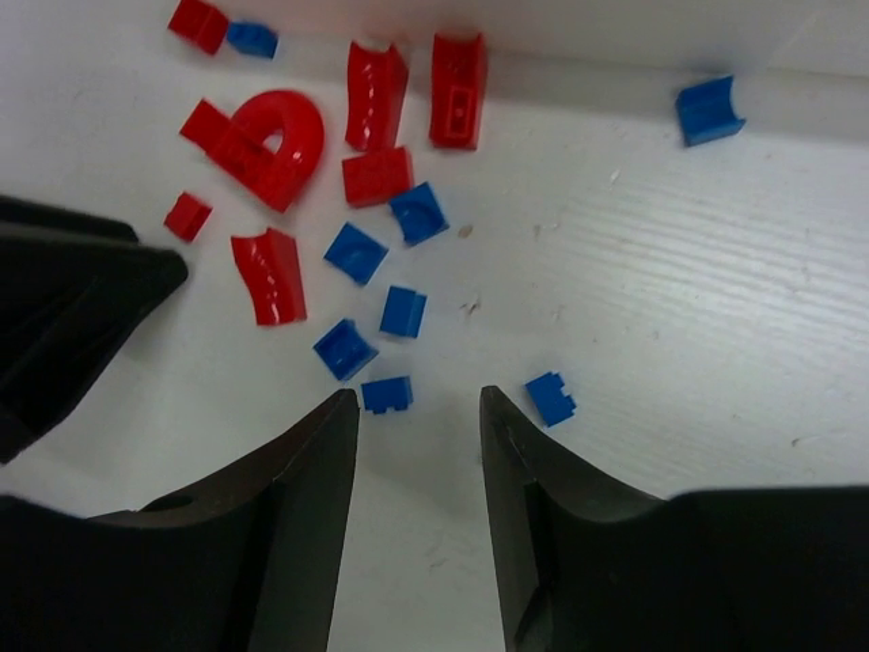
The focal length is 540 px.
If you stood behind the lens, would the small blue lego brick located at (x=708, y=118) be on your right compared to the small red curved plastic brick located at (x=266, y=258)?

yes

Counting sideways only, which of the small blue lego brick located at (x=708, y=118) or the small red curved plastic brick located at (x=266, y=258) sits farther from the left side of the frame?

the small blue lego brick

